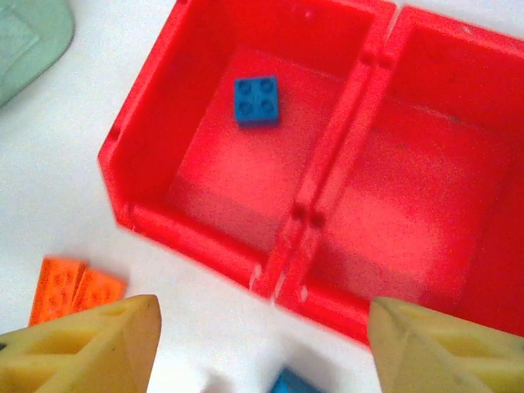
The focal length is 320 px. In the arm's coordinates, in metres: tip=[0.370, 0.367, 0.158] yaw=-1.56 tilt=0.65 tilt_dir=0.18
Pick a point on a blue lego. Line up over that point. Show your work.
Blue lego: pixel (255, 93)
Going straight down, the gripper lands at: (283, 283)
Offset right in the image ≈ -0.022 m
Offset up in the image ≈ 0.130 m
Image right, in the arm's axes = (cos(yaw), sin(yaw)) = (cos(-1.56), sin(-1.56)) = (0.011, -1.000)
Image up, in the arm's axes = (-sin(yaw), cos(yaw)) = (1.000, 0.011)
Move = offset right · image right + offset up · image up = -0.022 · (0.011, -1.000) + 0.130 · (1.000, 0.011) = (0.130, 0.023) m
New position = tip + move = (0.370, 0.367) + (0.130, 0.023) = (0.500, 0.390) m
Distance to move = √(0.130² + 0.023²) = 0.132 m
Lined up before the move (within 0.02 m)? 0.132 ≥ 0.02, so no
